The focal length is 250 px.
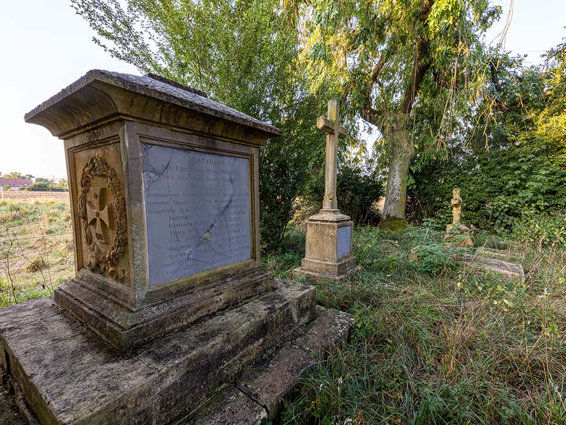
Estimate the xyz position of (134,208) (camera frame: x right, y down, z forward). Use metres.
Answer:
(-0.87, -0.02, 1.48)

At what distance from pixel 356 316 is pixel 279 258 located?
7.74 ft

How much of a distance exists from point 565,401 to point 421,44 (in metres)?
7.31

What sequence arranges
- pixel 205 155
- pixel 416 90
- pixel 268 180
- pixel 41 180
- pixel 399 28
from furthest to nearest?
pixel 41 180, pixel 416 90, pixel 399 28, pixel 268 180, pixel 205 155

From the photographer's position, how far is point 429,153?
6575mm

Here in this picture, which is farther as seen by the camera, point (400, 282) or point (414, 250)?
point (414, 250)

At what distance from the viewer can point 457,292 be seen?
2839mm

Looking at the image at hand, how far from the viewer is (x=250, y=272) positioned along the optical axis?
2166 mm

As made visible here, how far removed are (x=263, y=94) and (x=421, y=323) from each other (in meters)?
4.34

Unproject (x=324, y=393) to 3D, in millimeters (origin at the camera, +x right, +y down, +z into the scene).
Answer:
(251, 1085, 1482)

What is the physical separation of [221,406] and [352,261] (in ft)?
10.3

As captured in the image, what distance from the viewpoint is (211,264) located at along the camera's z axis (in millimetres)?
1914

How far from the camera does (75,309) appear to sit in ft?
5.67

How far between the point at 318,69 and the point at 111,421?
676 cm

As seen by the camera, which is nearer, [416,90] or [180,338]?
[180,338]

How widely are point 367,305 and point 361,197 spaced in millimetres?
6317

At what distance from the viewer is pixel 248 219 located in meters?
2.26

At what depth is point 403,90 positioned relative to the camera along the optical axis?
6.91 meters

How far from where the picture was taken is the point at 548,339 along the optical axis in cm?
199

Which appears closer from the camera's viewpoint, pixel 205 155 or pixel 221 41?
pixel 205 155

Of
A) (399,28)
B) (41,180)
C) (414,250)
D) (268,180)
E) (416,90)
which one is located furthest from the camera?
(41,180)

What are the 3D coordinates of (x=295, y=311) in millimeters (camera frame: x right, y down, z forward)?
(104, 822, 2063)

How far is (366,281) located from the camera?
3.36m
